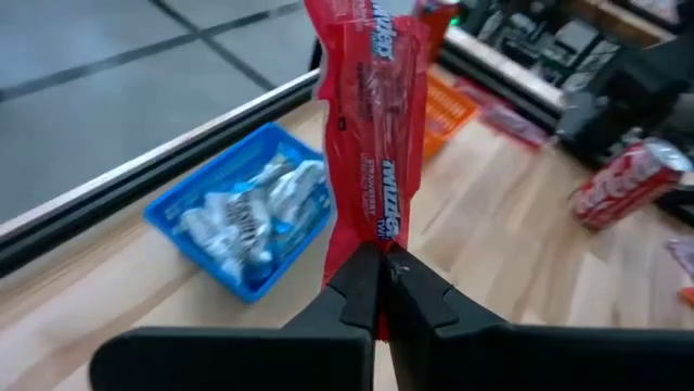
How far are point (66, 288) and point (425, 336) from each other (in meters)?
0.315

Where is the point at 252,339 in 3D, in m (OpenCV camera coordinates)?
(-0.010, 0.014, 0.035)

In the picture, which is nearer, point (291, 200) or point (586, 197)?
point (291, 200)

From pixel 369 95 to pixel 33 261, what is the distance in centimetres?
31.7

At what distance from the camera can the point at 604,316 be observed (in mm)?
396

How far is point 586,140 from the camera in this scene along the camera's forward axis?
0.569 meters

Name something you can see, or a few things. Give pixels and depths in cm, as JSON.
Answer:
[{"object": "red wrapped candy", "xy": [369, 121], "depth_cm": 10.4}]

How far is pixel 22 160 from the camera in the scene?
122.9cm

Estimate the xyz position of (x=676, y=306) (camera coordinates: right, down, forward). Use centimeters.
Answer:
(40.9, 13.6, 43.5)

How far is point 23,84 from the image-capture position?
4.676 ft

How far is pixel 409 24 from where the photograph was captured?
11.1 cm

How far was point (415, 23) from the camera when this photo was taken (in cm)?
11.3

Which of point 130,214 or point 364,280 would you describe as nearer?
point 364,280

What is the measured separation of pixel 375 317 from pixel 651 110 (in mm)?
609

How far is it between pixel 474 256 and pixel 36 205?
54.98 inches

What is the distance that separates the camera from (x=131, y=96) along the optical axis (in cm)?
154.2

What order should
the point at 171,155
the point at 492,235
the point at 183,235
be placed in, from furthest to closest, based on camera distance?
the point at 492,235
the point at 171,155
the point at 183,235

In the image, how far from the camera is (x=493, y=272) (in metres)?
0.393
